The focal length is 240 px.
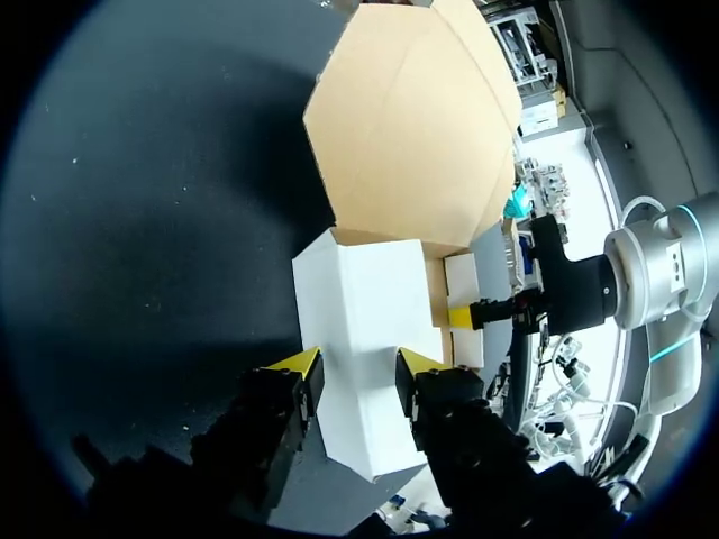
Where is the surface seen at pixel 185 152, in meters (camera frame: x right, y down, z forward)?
(-0.095, -0.061, 0.092)

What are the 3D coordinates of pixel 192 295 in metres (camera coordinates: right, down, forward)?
(-0.080, 0.015, 0.091)

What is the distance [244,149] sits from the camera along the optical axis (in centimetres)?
11.9

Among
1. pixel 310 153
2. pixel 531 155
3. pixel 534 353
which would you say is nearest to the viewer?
pixel 310 153

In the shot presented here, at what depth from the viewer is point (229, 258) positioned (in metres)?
0.11

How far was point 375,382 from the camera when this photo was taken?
0.343 feet

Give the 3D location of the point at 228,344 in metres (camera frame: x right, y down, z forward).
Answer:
(-0.066, 0.040, 0.100)

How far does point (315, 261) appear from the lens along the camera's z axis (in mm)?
118

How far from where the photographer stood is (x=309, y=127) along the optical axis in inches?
2.81

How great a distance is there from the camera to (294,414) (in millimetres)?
65

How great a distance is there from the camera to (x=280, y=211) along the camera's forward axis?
0.13 metres

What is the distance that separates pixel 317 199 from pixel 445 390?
0.441 feet

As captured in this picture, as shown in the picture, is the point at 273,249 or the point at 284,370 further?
the point at 273,249

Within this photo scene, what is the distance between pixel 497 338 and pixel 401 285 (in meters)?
0.43

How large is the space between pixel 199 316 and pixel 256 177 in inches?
3.28

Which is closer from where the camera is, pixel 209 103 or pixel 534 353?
pixel 209 103

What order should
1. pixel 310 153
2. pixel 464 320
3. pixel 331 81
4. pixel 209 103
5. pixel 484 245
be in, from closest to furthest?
1. pixel 331 81
2. pixel 209 103
3. pixel 310 153
4. pixel 464 320
5. pixel 484 245

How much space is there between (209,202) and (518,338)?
1.30m

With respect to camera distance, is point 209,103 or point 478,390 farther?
point 209,103

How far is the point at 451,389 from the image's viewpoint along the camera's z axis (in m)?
0.07

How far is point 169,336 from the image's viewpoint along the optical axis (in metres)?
0.08

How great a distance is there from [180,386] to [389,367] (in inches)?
4.12

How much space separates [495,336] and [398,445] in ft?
1.34
